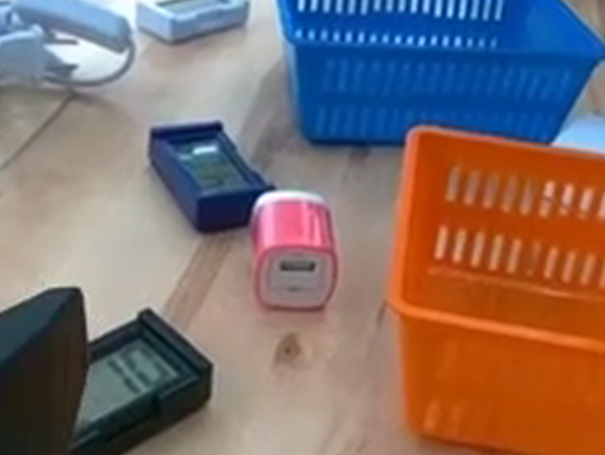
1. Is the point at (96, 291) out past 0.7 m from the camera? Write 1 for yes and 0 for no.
0
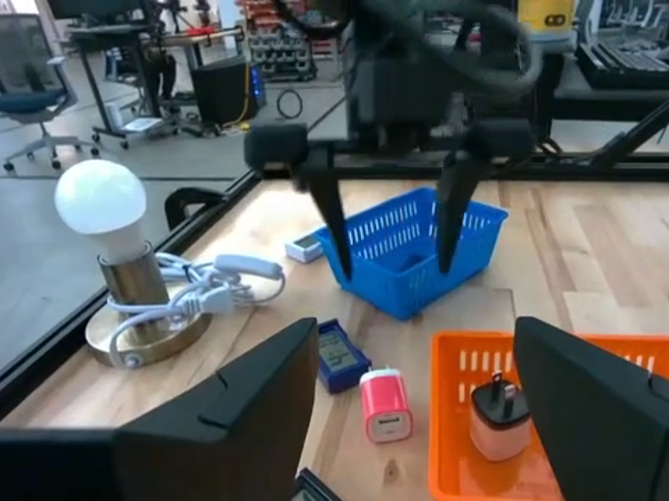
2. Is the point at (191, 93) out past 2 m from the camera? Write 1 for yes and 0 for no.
1
